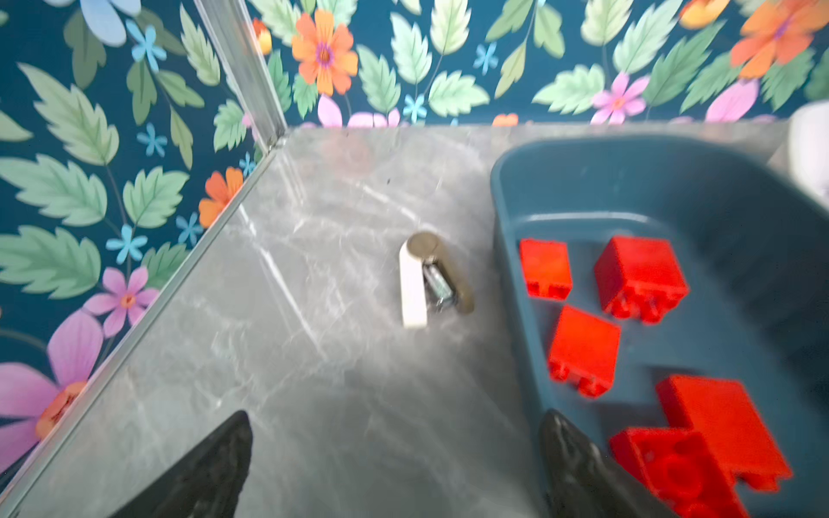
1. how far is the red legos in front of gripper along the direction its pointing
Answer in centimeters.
~6.7 cm
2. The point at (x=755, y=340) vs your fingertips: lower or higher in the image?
Higher
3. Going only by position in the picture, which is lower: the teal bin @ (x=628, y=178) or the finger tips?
The finger tips
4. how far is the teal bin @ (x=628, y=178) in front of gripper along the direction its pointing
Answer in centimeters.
~16.8 cm
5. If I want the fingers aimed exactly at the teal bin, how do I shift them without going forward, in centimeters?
Right by 17.8 cm / up by 3.9 cm
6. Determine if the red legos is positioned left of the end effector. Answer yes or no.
No
